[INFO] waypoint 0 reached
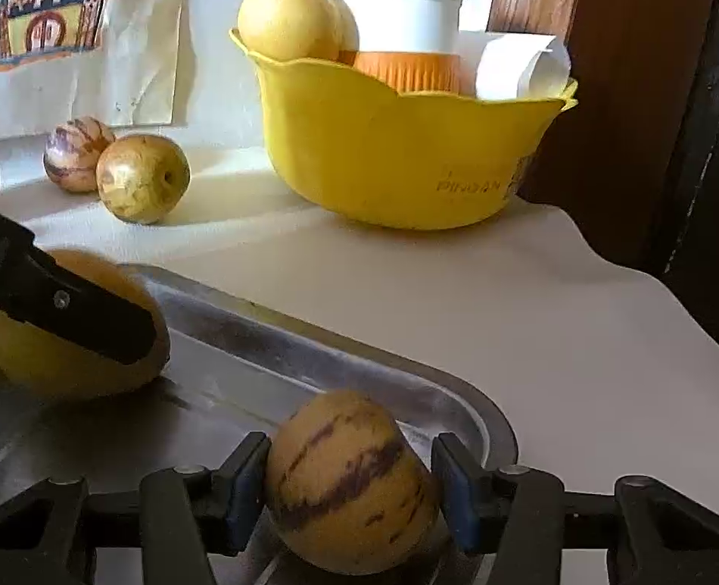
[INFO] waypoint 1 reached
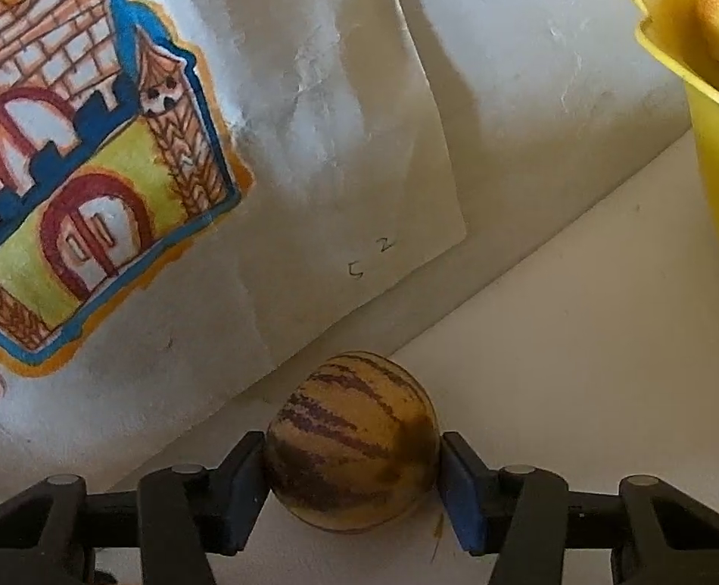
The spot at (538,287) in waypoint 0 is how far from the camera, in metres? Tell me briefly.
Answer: Looks like 0.309 m.
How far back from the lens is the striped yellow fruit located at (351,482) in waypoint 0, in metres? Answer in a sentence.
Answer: The camera is 0.109 m from the striped yellow fruit located at (351,482) in waypoint 0.
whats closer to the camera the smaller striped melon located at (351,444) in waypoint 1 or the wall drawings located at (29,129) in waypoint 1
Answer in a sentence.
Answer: It's the wall drawings.
